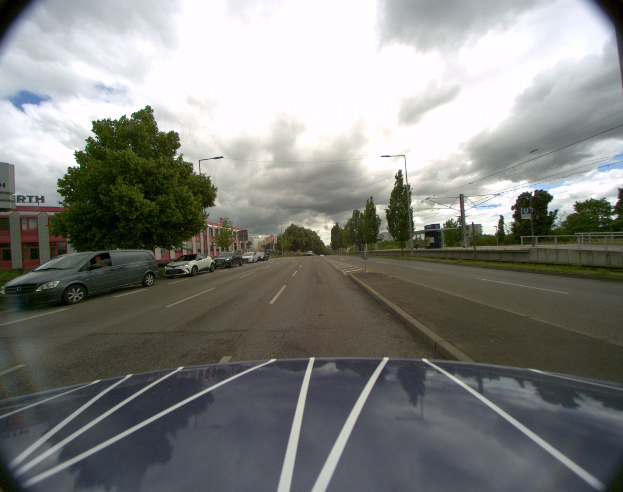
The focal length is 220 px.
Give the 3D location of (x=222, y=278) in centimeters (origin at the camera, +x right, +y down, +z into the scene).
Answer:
(-543, 182, 1317)

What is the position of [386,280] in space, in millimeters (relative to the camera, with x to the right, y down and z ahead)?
(3177, 1393, 9402)

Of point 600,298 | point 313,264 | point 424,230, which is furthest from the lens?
point 424,230

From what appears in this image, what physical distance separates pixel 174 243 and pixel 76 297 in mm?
10722

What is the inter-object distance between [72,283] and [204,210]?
11.7m

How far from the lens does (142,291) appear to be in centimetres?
996

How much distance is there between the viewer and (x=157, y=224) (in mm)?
13875

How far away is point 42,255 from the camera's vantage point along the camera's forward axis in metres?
25.0

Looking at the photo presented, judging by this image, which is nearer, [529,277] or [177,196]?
[529,277]

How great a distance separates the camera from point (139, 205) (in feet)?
39.6

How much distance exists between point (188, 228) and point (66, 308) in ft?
42.5

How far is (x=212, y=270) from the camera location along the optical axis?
17080 millimetres

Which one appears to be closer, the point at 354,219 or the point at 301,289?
the point at 301,289

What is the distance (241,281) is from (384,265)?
1150 cm

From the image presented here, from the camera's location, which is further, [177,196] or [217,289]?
[177,196]

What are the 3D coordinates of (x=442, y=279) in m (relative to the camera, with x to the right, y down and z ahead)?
(5.95, 1.44, 10.01)

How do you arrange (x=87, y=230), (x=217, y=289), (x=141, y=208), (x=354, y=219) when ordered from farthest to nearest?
(x=354, y=219) → (x=87, y=230) → (x=141, y=208) → (x=217, y=289)

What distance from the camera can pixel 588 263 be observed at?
1335cm

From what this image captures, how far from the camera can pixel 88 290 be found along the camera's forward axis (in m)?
7.82

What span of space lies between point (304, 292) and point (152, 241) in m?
15.0

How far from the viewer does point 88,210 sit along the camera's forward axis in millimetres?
12850

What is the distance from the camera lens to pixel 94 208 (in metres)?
13.3

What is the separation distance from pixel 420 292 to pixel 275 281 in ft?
22.1
